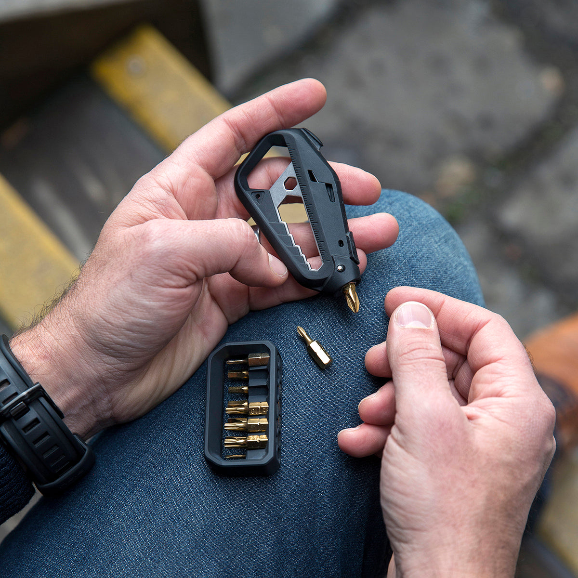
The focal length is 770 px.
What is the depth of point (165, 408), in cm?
43.1
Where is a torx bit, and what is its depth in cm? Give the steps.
Location: (247, 442)
Opposite edges: (225, 442), (267, 441)
Apparent span = sqrt((267 - 225)^2 + (442 - 441)^2) = 42 px
Actual span: about 2.2 cm
Distance from the camera = focal length * actual span / apparent span = 770 * 2.2 / 42 = 40.3 cm
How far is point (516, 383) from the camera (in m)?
0.378
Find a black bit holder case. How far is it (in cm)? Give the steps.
Location: (256, 393)
Opposite edges: (242, 475), (246, 342)
Apparent span = sqrt((246 - 242)^2 + (475 - 342)^2) = 133 px
Actual span: about 7.2 cm
Distance from the camera = focal length * actual span / apparent span = 770 * 7.2 / 133 = 41.7 cm
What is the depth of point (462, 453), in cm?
36.1
